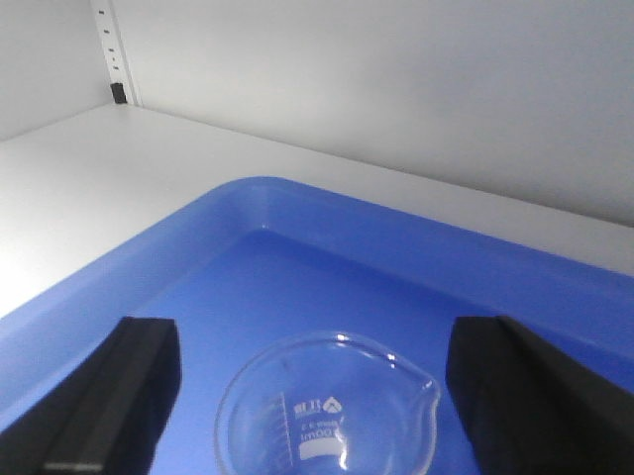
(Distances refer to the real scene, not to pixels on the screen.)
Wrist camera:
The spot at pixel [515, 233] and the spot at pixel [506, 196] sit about 5.6cm from each other.
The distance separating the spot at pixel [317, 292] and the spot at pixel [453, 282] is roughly 7.8cm.
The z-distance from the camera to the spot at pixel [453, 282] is 28.0cm.
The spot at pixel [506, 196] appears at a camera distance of 38.3cm.
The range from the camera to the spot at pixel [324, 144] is 45.7cm.
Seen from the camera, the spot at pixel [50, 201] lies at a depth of 39.8cm.
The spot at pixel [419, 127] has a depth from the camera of 39.4cm.
